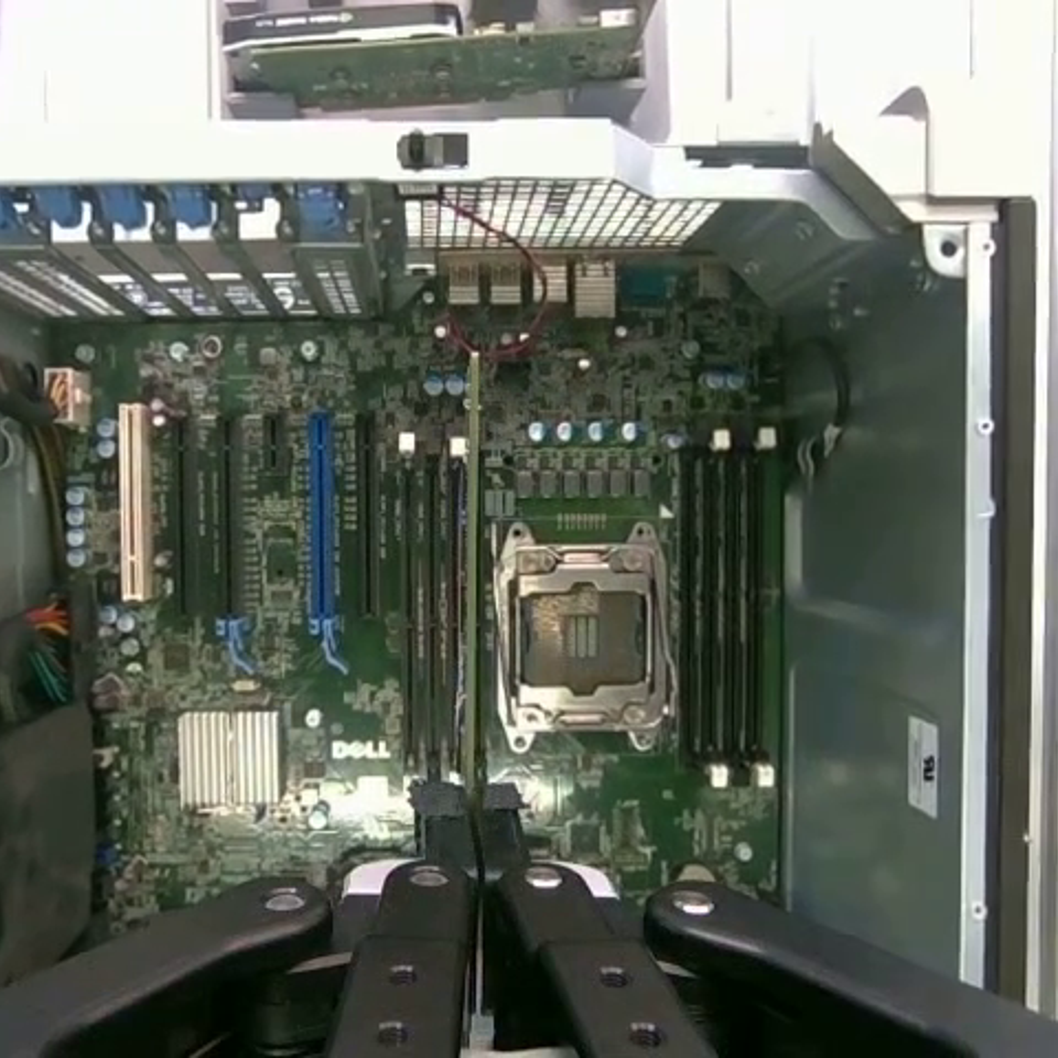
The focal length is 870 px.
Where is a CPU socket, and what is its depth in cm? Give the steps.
Pixel: (580, 607)
Edges: (582, 546), (585, 731)
Size in pixels = sqrt((585 - 582)**2 + (731 - 546)**2) = 185 px
True size ~ 8.2 cm
Distance from the camera = focal length * true size / size in pixels = 870 * 8.2 / 185 = 38.6 cm
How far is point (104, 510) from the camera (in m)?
0.385
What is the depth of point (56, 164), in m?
0.234
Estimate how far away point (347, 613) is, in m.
0.387
